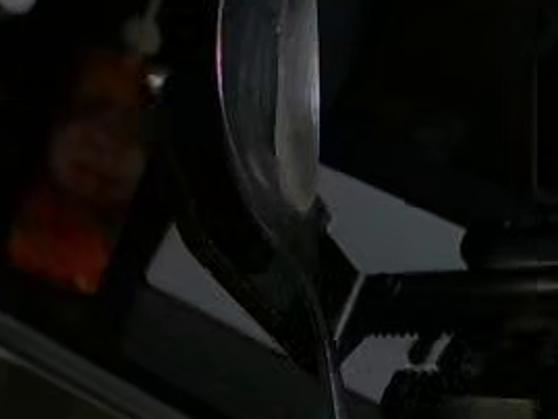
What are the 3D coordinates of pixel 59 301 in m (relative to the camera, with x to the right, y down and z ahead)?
(-0.179, 0.076, 0.684)

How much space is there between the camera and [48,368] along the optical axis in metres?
0.596

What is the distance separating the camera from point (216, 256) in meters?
0.125

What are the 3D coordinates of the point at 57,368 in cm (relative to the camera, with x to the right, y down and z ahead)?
(-16.0, 11.4, 59.7)

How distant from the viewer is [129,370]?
621 millimetres

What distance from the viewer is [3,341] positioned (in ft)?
1.954

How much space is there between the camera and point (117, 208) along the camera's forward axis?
2.213 ft

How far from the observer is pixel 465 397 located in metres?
0.157

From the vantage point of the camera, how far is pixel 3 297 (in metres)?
0.633

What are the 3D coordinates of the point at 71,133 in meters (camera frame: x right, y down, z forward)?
(-0.162, -0.058, 0.667)

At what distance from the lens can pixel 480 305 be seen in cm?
16.8

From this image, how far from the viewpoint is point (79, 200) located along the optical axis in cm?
67.0

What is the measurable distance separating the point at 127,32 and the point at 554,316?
0.560 meters
